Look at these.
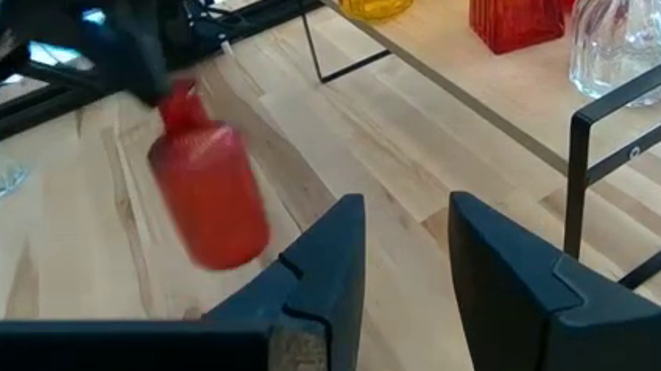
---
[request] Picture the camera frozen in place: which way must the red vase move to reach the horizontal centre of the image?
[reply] Right
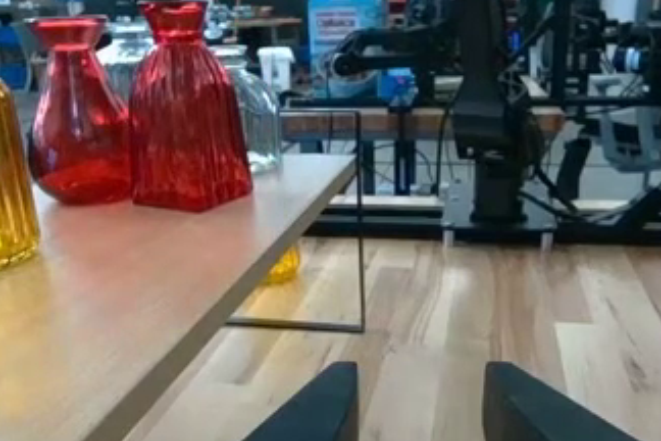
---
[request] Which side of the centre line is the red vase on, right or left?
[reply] Left
